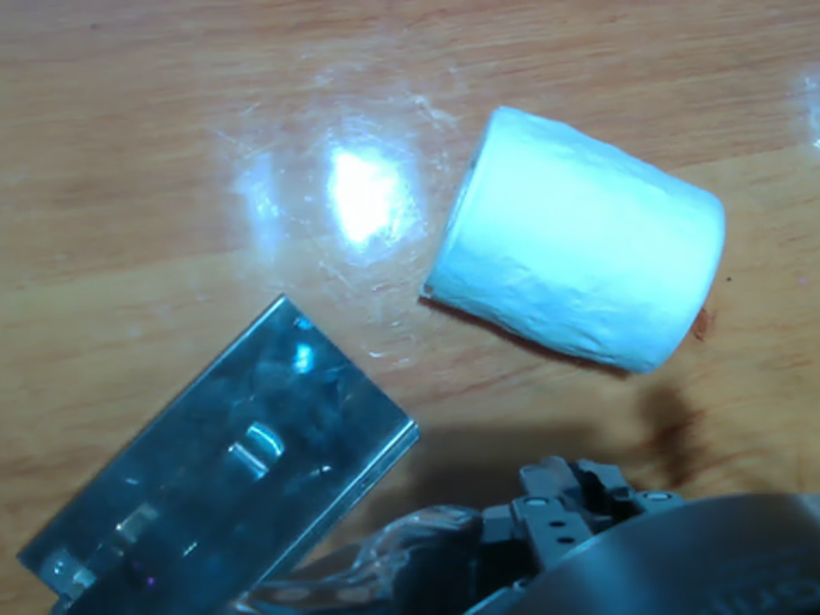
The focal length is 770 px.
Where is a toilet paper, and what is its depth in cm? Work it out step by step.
Position in the image: (581, 250)
Opposite edges: (459, 195), (704, 298)
Span in pixels = sqrt((704 - 459)^2 + (298 - 195)^2) = 266 px
Real span ≈ 11.1 cm
Distance from the camera = focal length * real span / span in pixels = 770 * 11.1 / 266 = 32.1 cm
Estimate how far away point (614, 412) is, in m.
0.41
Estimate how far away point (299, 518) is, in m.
0.39
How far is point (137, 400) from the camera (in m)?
0.39
